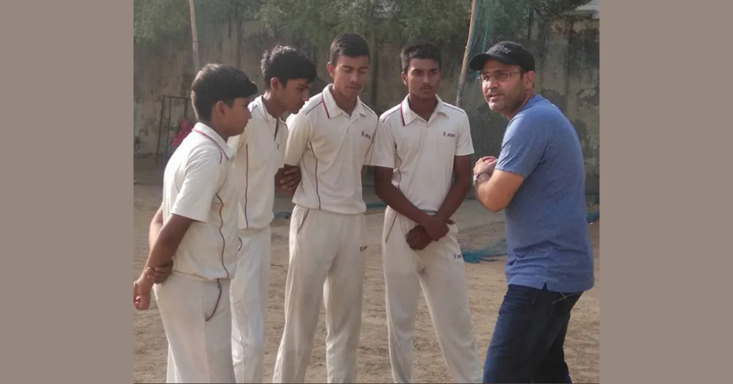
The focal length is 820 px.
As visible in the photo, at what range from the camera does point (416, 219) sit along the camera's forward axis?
13.6 ft

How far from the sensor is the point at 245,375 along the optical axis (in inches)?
148

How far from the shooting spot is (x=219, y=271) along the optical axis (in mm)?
3135

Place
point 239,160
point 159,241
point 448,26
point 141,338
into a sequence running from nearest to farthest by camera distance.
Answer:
point 159,241 < point 239,160 < point 141,338 < point 448,26

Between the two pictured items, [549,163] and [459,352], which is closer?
[549,163]

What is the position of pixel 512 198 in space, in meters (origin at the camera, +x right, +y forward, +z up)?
(0.62, 3.45, -0.03)

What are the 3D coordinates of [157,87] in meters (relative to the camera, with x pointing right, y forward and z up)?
(-3.70, 14.47, 1.85)

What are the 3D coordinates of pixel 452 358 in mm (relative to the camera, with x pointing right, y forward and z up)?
(440, 4195, -856)

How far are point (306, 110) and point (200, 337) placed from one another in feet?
4.67

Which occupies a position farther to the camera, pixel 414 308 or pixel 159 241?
pixel 414 308

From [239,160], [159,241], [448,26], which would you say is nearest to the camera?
[159,241]

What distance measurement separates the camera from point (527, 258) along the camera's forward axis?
11.1 ft

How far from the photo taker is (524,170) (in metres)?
3.30

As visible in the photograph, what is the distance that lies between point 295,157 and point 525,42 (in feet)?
17.8

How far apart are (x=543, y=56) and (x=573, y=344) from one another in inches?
201

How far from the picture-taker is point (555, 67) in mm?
10188

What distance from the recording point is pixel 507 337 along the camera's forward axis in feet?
11.0

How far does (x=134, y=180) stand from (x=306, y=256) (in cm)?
951

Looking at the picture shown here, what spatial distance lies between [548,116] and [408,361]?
1.56m

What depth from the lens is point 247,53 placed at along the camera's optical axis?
37.7ft

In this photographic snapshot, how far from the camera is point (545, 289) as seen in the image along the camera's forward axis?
3.32 meters

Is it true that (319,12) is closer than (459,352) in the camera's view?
No

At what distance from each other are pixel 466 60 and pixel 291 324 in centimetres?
412
